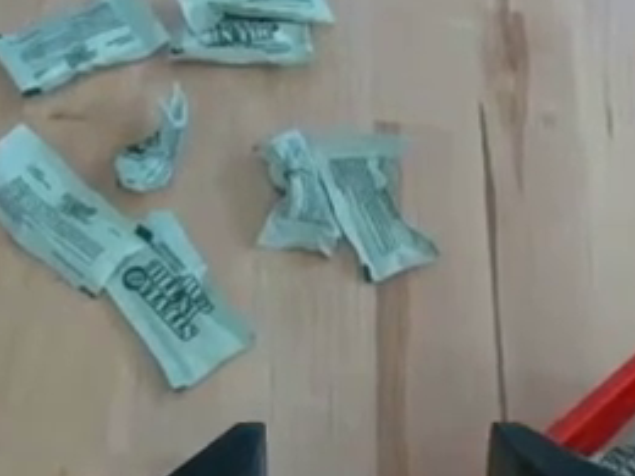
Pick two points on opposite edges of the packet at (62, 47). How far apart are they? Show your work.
True size ≈ 5.9 cm
Opposite edges: (9, 71), (150, 10)
Apparent size = sqrt((150 - 9)^2 + (71 - 10)^2) = 154 px
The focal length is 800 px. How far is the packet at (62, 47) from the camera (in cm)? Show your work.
Depth = focal length * true size / apparent size = 800 * 5.9 / 154 = 30.6 cm
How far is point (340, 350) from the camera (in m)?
0.273
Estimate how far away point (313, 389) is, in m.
0.267
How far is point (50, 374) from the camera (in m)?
0.256
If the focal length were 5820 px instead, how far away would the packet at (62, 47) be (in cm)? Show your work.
Depth = focal length * true size / apparent size = 5820 * 5.9 / 154 = 223.0 cm
